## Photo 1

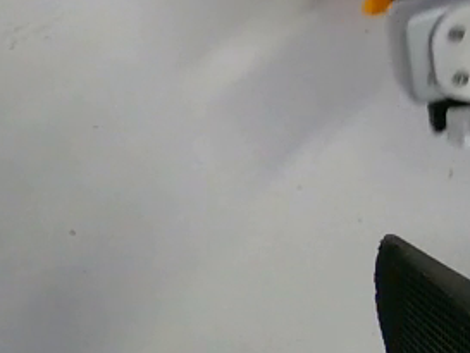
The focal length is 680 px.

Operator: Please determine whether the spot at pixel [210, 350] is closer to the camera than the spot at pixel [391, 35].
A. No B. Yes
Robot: A
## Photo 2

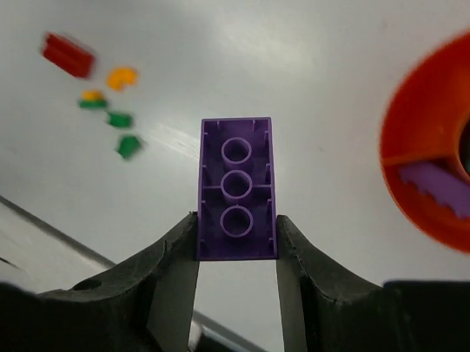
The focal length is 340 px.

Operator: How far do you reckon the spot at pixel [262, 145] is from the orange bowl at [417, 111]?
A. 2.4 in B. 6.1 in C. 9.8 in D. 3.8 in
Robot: B
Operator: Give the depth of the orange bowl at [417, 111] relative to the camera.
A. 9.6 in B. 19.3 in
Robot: A
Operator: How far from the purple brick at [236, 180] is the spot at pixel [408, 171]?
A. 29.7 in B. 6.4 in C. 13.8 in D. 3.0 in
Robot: B
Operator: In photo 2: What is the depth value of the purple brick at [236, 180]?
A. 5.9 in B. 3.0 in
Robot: A
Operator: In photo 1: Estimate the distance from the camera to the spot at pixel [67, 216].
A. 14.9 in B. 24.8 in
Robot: A
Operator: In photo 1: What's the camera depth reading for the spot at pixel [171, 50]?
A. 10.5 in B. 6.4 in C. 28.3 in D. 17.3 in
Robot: D
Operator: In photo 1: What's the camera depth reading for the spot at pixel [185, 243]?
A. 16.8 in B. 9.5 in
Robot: A
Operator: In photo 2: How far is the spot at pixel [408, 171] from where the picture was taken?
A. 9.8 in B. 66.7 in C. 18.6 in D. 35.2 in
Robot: A
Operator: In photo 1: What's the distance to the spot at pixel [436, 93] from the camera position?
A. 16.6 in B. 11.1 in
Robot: B
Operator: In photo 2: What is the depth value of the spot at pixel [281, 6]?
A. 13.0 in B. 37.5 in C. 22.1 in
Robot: A
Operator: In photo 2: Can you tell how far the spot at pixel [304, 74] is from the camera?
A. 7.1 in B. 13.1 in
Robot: B
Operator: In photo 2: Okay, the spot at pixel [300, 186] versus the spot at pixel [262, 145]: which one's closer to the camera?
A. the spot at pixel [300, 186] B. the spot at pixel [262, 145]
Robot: B
